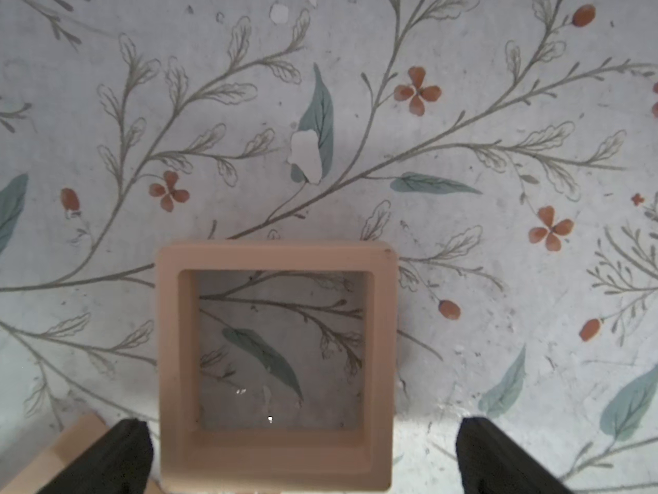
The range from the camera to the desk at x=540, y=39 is 111 mm.
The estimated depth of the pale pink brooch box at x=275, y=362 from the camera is 116 mm.
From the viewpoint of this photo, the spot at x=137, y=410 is 115 mm away.
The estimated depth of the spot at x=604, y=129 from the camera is 115 mm.
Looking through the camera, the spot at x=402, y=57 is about 110 mm away.
